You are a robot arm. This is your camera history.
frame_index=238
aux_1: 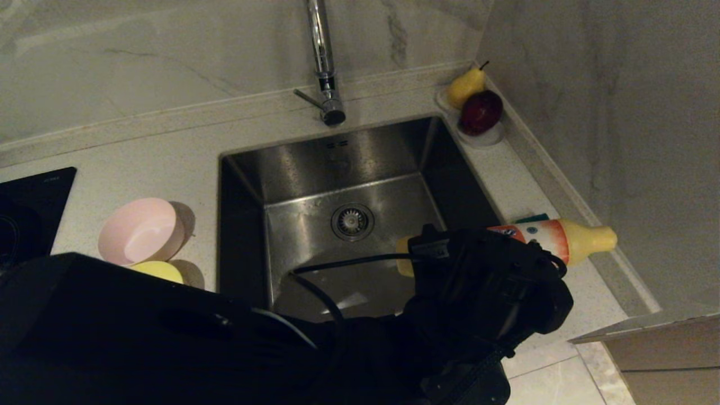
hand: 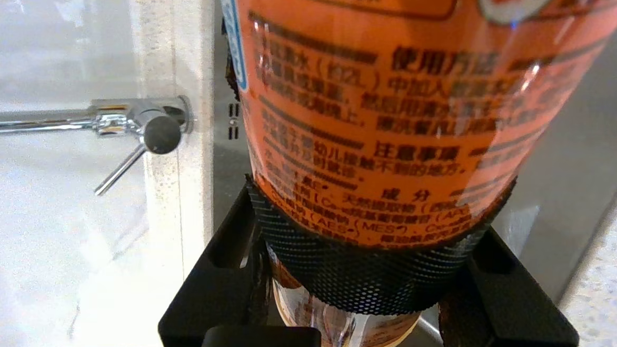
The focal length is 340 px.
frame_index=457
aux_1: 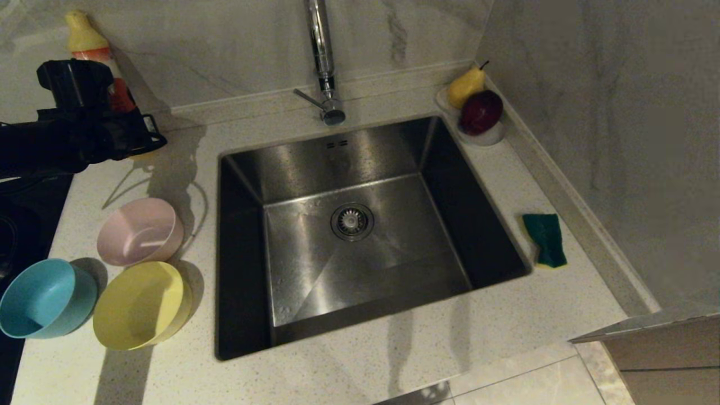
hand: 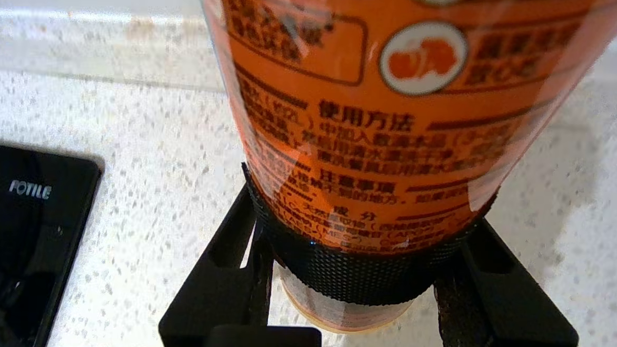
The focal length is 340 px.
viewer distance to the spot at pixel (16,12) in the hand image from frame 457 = 20 cm
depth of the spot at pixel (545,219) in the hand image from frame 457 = 15 cm
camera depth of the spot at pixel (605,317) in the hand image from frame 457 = 14 cm
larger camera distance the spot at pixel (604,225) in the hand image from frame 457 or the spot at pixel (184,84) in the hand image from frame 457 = The spot at pixel (184,84) in the hand image from frame 457
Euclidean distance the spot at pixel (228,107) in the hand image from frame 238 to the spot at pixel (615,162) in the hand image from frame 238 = 42 cm
